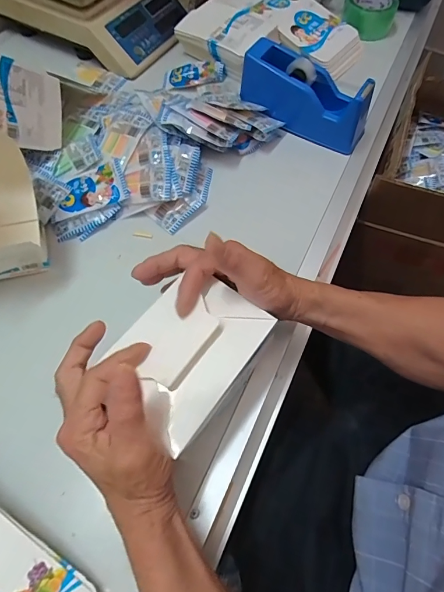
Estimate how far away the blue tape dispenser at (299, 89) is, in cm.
56.9
